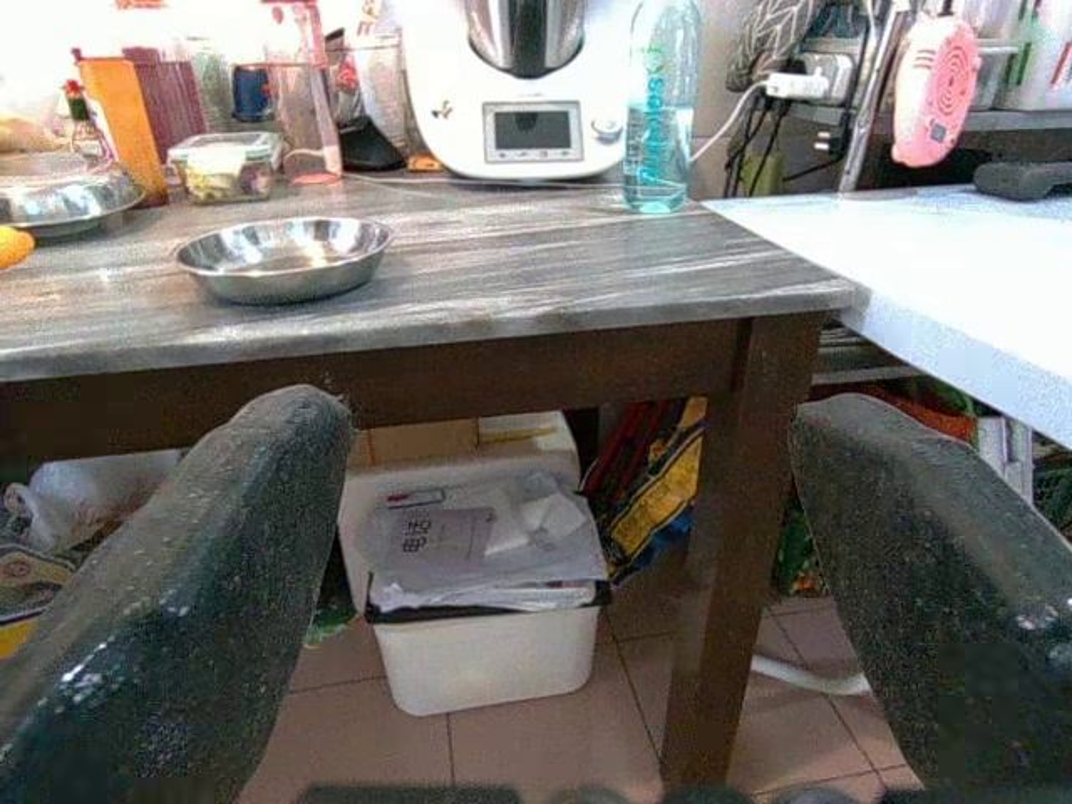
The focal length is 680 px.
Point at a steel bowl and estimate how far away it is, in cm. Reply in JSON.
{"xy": [243, 255], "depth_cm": 54.6}
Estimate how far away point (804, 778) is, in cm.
88.9
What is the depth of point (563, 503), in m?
0.991
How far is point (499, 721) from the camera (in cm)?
96.4
